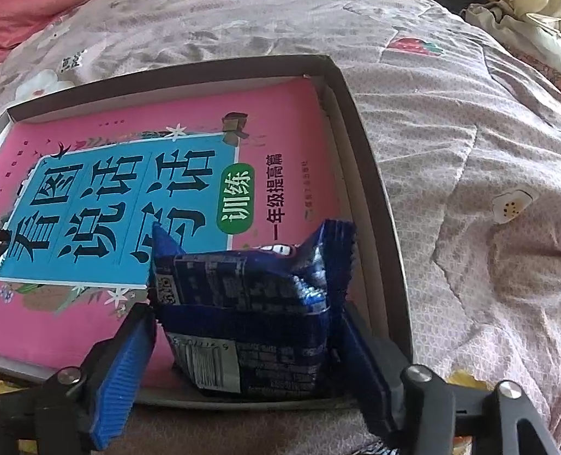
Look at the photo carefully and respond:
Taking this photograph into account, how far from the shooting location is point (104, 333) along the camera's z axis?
137 mm

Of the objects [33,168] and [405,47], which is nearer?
[33,168]

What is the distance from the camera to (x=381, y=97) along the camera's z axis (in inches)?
9.46

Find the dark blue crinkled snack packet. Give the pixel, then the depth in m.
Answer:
(250, 309), 0.093 m

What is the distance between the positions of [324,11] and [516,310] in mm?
471

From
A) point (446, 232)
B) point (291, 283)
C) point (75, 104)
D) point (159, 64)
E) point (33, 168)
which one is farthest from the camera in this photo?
point (159, 64)

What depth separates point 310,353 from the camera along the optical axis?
0.10m

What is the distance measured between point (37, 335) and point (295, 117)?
20.7 centimetres

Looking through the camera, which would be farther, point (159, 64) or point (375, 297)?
point (159, 64)

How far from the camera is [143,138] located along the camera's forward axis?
0.22m

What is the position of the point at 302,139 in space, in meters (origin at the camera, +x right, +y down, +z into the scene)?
(0.014, -0.055, 0.206)

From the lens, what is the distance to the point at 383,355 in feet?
0.28

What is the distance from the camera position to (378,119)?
22.7 centimetres

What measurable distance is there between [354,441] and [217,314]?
75 millimetres

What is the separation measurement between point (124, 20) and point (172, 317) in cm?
54.7

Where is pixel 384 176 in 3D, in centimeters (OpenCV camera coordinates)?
(6.0, -2.9, 18.5)

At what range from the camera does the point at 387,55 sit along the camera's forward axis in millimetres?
304

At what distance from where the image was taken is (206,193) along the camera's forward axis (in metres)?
0.19
